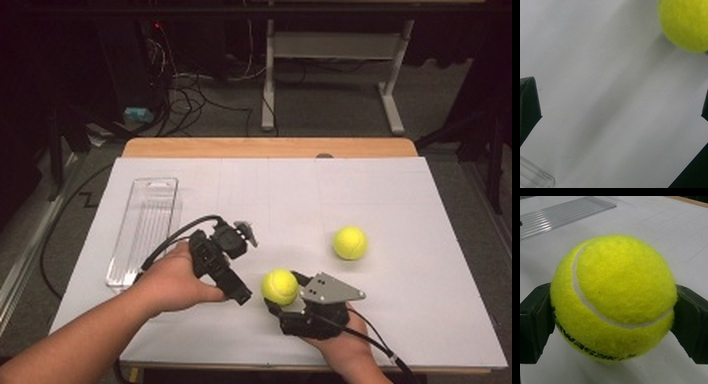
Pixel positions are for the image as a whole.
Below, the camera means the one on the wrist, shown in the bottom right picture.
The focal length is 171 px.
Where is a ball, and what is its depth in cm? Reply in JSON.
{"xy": [615, 286], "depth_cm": 5.6}
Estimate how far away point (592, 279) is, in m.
0.057
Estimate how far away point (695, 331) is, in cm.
6.5
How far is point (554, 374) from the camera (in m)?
0.123
